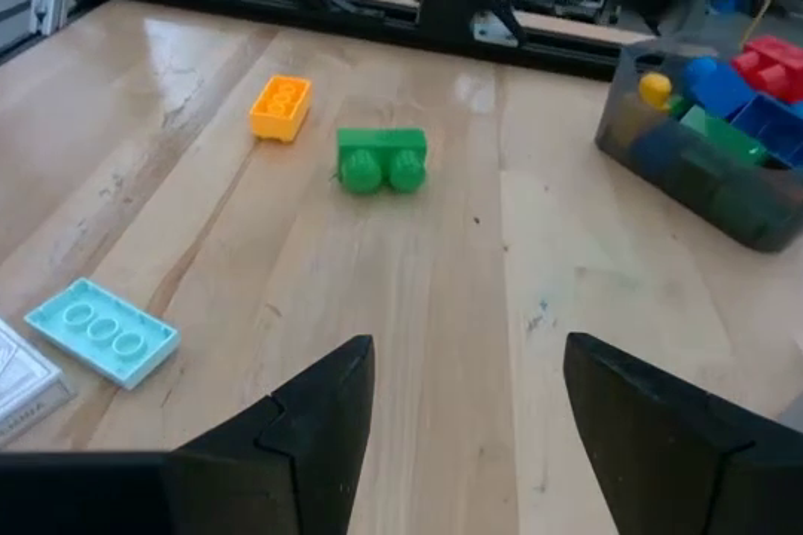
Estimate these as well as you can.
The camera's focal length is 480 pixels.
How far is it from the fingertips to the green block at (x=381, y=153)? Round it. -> 25 cm away.
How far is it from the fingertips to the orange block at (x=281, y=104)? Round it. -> 32 cm away.
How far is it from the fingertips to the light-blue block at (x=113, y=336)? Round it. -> 20 cm away.
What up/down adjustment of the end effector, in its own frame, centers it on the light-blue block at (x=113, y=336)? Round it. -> Move 5 cm down.
